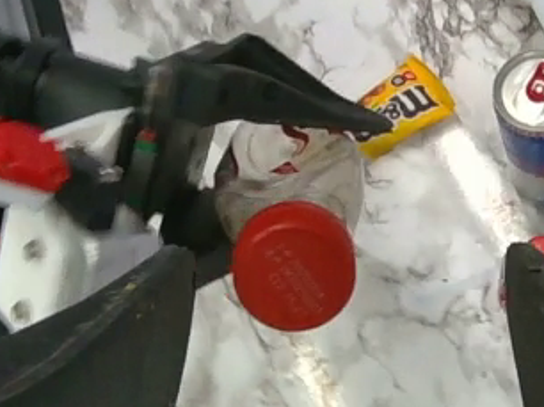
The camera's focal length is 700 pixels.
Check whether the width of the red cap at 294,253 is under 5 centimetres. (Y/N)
Y
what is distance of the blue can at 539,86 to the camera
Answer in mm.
about 385 millimetres
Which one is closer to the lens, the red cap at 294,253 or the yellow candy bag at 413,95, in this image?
the red cap
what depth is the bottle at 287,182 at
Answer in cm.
about 28.9 centimetres
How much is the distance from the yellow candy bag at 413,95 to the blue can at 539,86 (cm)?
about 16.2 centimetres
